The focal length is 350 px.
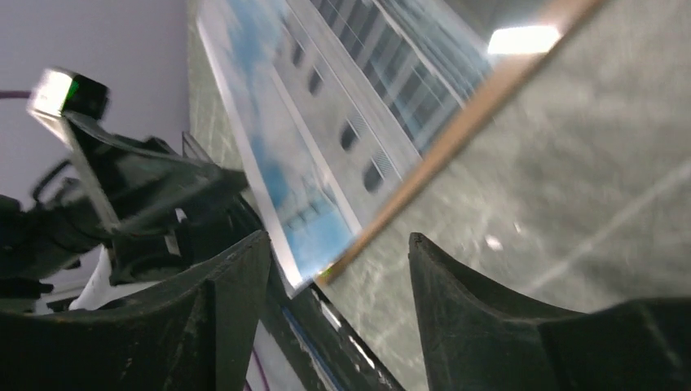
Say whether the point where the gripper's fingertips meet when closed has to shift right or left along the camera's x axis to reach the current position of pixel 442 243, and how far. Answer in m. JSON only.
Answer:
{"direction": "right", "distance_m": 0.057}

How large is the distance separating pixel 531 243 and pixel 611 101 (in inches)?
2.58

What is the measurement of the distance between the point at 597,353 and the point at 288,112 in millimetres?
301

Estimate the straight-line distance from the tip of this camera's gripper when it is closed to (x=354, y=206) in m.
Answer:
0.103

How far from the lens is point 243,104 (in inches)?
15.60

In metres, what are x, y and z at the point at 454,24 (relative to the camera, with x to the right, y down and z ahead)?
(0.049, -0.082, 0.170)

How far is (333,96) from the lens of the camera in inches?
10.11

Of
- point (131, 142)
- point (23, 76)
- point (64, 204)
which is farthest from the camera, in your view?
point (23, 76)

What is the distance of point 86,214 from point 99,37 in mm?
387

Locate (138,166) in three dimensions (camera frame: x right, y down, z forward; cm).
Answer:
(-16.0, -2.1, 26.4)

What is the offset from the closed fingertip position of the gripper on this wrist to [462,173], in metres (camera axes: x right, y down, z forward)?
(0.063, -0.029, 0.034)

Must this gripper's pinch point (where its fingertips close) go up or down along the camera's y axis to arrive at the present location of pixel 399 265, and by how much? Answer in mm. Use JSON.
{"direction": "down", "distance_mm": 28}

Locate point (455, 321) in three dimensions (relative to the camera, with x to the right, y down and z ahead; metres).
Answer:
(0.023, 0.028, 0.078)

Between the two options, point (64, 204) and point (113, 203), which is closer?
point (113, 203)

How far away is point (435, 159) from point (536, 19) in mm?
77

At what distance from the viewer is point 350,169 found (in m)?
0.250

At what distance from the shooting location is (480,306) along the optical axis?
6.9cm

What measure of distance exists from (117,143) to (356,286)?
0.207 metres

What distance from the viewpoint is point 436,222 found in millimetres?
201

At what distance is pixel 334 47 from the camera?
0.248m

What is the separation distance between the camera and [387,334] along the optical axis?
25.1 centimetres

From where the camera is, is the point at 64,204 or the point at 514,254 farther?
the point at 64,204

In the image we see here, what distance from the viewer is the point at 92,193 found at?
251mm

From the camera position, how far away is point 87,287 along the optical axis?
1.448 ft

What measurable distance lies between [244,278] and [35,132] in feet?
2.070

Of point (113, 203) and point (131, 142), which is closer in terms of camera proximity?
point (113, 203)

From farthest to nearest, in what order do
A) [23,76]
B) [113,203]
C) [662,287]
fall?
[23,76]
[113,203]
[662,287]
